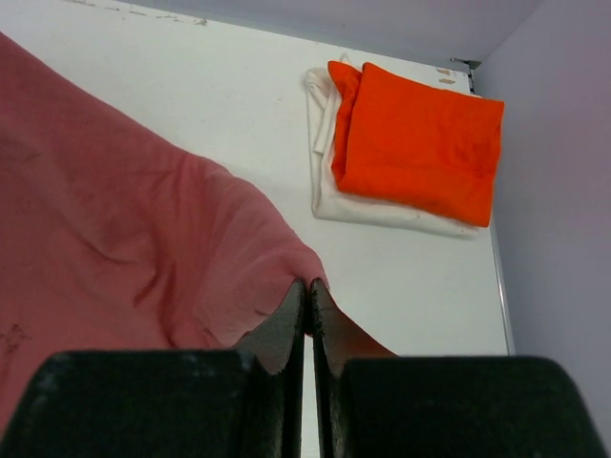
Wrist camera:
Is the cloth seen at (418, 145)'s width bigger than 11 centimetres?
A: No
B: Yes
B: Yes

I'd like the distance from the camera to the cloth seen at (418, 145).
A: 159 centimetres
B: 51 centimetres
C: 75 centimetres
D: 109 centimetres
B: 51 centimetres

